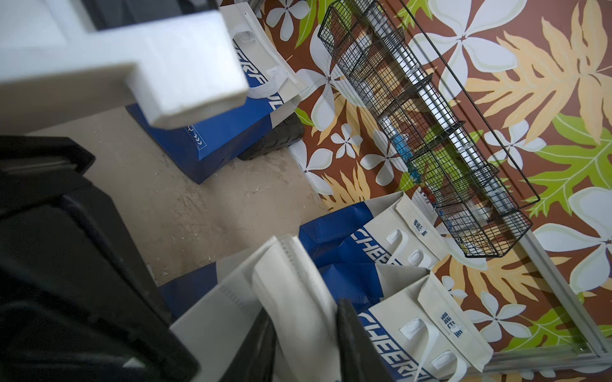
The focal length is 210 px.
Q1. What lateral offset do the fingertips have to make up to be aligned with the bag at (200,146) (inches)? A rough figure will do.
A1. left 6 in

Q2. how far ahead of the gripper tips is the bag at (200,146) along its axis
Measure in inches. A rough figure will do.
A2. about 9 in

